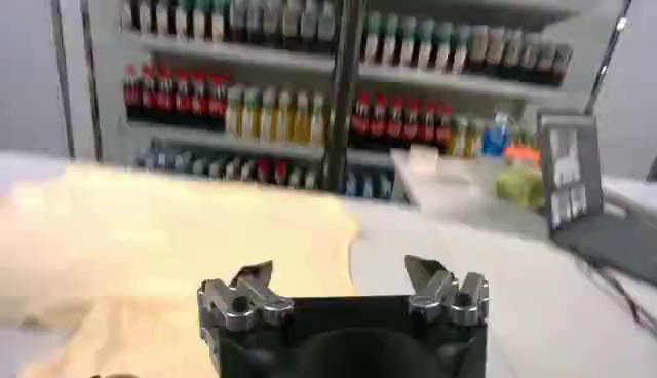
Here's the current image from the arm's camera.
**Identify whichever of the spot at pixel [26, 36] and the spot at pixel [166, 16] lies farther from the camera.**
The spot at pixel [26, 36].

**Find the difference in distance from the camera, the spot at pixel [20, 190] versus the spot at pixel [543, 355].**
Roughly 4.4 in.

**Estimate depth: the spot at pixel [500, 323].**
Roughly 12.8 in.

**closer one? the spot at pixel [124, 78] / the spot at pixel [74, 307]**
The spot at pixel [74, 307].

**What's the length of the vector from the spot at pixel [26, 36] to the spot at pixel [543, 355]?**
Roughly 104.9 in.

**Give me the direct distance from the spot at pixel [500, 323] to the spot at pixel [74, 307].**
Roughly 14.8 in.

